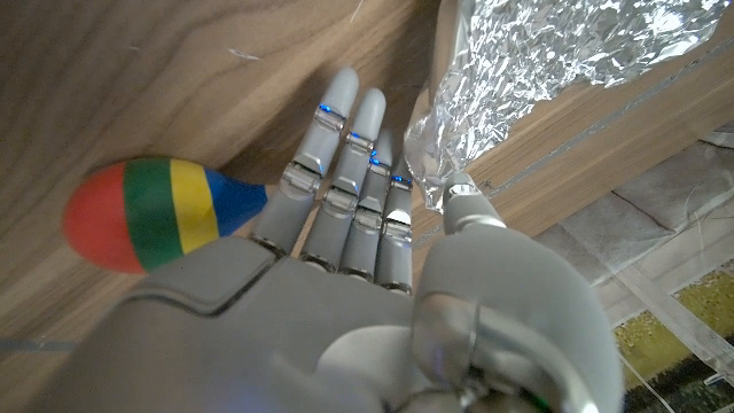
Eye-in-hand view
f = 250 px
Find the rainbow-striped maraca. Give the pixel, then the depth in cm.
x=150, y=212, 12.4 cm

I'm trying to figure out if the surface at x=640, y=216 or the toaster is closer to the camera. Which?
No toaster in view, so I can't say.

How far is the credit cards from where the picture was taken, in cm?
I'd need a view that shows the credit cards, and this one doesn't.

